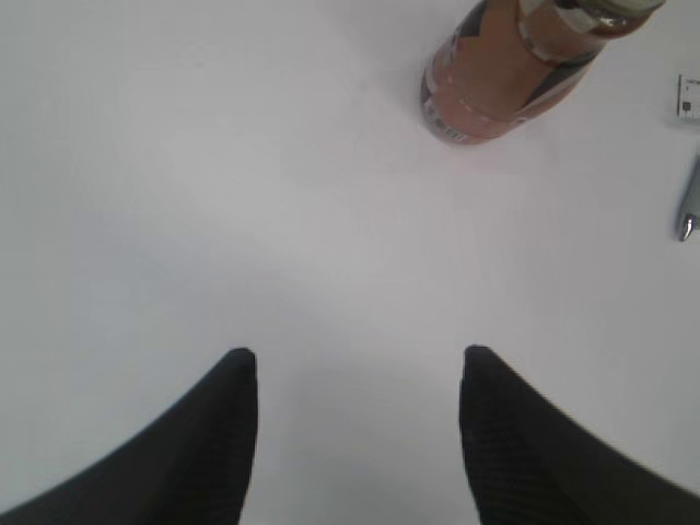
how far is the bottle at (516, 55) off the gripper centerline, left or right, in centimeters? 6.0 cm to the right.
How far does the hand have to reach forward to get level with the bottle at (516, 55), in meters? 0.117 m.
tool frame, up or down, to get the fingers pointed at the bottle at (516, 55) Up.
